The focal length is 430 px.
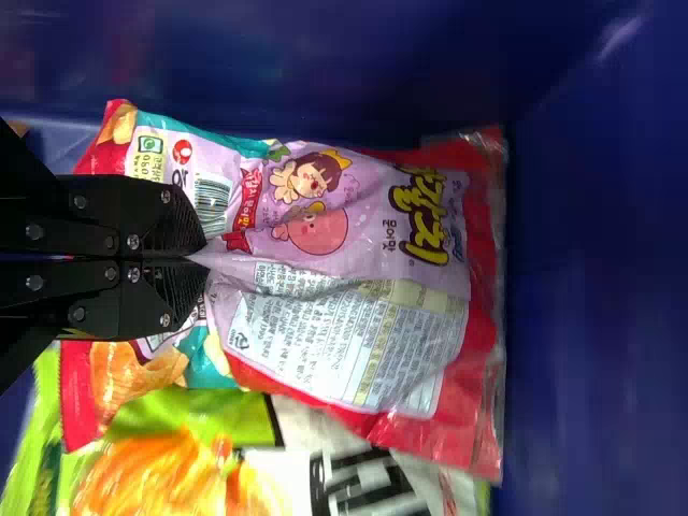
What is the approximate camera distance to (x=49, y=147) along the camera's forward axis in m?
0.251

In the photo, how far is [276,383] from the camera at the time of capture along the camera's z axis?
179 mm

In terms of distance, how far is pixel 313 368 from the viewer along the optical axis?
0.588 feet

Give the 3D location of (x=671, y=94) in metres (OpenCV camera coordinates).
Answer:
(0.114, -0.057, 0.148)

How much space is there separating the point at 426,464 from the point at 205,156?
18.2cm

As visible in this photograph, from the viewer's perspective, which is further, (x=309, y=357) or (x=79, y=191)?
(x=309, y=357)

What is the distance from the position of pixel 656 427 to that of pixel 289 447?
0.144 meters

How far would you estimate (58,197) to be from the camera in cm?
11.2

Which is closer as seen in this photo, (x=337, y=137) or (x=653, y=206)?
(x=653, y=206)

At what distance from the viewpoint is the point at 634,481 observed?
0.147m

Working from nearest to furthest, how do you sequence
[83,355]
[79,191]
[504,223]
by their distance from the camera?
[79,191]
[83,355]
[504,223]

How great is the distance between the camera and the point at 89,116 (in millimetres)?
254

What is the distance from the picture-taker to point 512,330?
8.73 inches

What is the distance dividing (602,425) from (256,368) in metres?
0.138

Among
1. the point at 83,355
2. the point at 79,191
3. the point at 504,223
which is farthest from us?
the point at 504,223

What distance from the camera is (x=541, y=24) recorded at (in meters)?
0.173

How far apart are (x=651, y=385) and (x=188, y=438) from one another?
18.9cm

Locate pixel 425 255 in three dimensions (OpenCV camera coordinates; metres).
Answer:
(0.035, 0.000, 0.197)

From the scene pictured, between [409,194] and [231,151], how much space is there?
0.290 ft

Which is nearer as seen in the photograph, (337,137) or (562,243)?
(562,243)

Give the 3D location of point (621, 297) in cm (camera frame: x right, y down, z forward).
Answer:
(10.3, 1.6, 15.9)

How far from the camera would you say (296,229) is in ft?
0.600

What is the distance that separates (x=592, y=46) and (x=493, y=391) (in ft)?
0.541
